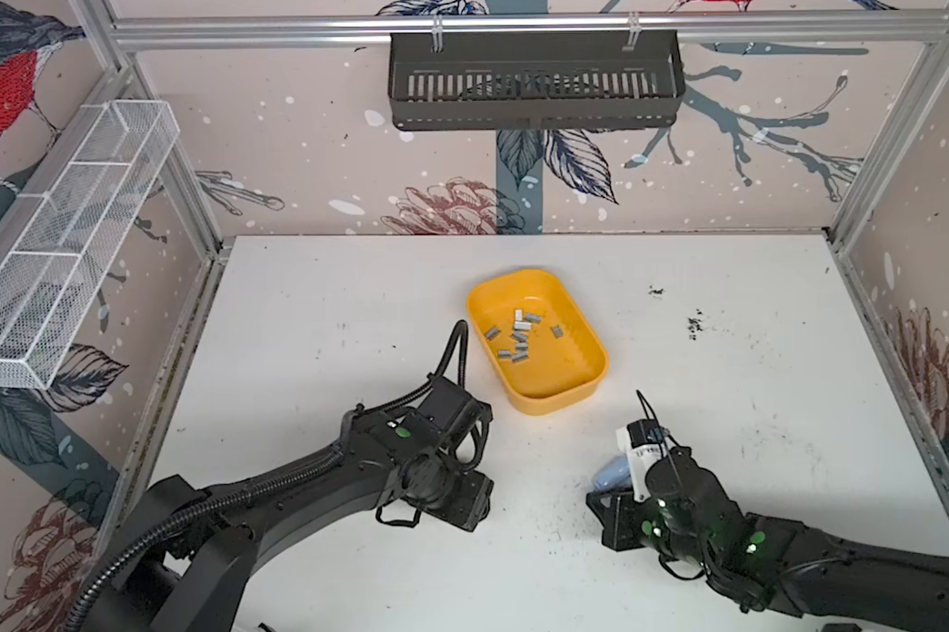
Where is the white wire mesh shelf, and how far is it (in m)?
(14, 328), 0.716 m
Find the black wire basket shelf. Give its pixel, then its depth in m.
(463, 85), 1.080 m
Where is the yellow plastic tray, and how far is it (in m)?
(541, 351), 1.076 m
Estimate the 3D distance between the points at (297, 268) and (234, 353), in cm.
20.4
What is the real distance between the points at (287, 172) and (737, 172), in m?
0.80
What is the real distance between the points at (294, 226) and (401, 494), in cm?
74.3
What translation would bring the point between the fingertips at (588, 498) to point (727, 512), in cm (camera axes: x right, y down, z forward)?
11.1, -4.5, -19.3
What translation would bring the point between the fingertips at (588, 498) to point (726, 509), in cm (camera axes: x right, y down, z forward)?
11.0, -4.8, -19.3
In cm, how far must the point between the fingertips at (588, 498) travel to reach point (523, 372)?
24.3
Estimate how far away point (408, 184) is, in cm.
119.8
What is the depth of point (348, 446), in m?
0.60
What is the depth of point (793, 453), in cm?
96.0
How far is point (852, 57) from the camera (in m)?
1.00
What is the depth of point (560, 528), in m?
0.89
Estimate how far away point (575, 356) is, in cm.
105.9
